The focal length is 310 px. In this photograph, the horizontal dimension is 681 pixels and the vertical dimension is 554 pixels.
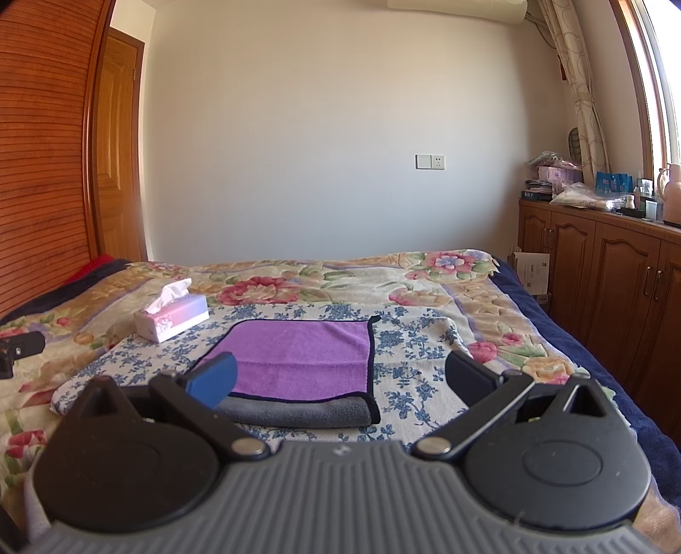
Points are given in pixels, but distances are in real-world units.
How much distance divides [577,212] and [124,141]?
8.464ft

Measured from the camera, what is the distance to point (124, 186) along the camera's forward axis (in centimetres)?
163.5

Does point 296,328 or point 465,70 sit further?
point 465,70

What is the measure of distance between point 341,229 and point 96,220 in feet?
4.295

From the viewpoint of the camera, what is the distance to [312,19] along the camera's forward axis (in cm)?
145.2

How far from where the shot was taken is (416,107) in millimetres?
1593

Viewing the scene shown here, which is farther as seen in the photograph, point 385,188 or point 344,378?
point 385,188

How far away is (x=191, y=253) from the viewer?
76.80 inches

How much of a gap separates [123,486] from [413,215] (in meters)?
1.841

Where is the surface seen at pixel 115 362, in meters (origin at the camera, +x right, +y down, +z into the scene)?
(-0.418, 0.151, 0.454)

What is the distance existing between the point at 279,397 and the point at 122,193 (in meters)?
1.955

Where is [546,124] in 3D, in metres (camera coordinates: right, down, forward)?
(1.288, -0.983, 1.513)

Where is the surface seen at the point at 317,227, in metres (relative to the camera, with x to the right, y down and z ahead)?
(-0.151, -0.307, 1.842)

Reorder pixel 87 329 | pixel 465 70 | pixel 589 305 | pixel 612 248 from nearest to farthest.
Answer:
pixel 87 329 < pixel 612 248 < pixel 589 305 < pixel 465 70

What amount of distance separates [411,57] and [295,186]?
1065mm

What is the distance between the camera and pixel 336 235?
1.848m

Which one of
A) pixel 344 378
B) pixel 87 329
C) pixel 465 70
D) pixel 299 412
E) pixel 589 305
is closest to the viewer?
pixel 299 412

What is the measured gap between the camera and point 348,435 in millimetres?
321

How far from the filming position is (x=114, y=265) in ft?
3.188

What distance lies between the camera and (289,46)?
1.520 meters

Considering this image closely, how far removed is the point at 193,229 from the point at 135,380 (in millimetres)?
1706

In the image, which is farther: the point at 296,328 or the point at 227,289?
the point at 227,289

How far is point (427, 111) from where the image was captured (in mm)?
1594
